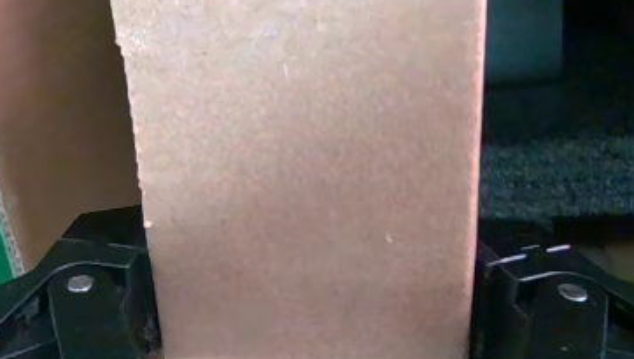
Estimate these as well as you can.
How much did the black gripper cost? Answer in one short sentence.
I can't tell its price from the photo.
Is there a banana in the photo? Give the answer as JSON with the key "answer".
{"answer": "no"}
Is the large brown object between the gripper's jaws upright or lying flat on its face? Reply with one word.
Upright
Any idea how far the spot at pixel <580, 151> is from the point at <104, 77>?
230 mm
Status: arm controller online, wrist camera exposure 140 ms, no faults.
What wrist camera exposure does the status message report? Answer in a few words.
140 ms
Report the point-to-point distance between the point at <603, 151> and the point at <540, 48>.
98 mm
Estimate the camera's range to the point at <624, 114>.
403 mm
